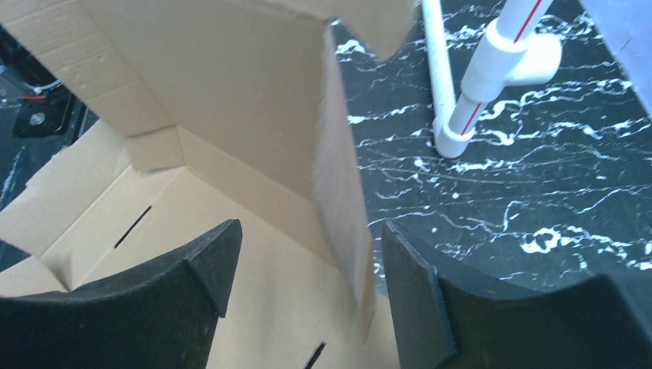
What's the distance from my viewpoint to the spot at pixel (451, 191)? ~37.8 centimeters
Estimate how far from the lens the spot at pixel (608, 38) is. ~45.0 centimeters
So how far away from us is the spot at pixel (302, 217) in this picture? ~35.7 centimeters
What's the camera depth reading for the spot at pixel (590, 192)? ~36.7 centimeters
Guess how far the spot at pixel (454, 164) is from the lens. ~39.1 centimeters
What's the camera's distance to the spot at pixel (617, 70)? ~43.2 centimeters
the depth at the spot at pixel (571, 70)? ~43.7 centimeters
